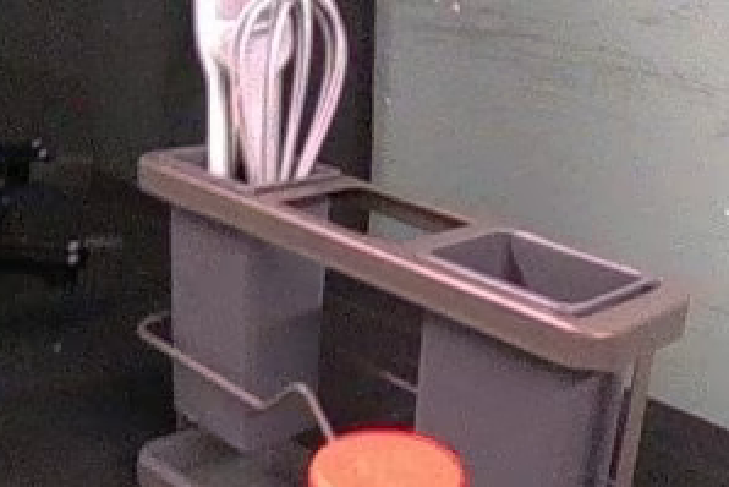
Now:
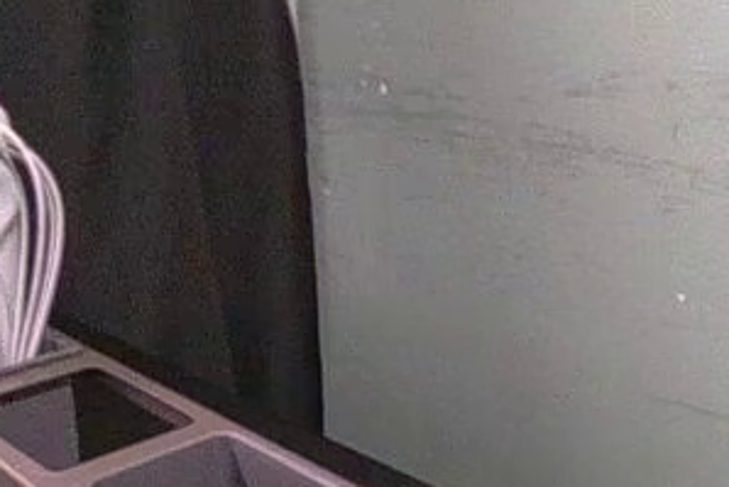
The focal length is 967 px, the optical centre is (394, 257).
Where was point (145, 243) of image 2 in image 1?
hidden
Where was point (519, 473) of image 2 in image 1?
hidden
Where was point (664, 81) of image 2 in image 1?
out of view
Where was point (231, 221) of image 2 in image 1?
hidden
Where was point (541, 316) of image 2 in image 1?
[591, 225]
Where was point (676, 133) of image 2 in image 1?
out of view
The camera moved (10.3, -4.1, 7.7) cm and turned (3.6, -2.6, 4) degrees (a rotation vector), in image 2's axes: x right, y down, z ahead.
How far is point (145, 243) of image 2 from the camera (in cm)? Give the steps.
In image 1: hidden, so can't triangulate
Estimated depth: about 99.4 cm
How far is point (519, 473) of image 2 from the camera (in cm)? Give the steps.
In image 1: hidden, so can't triangulate
Estimated depth: about 90.1 cm
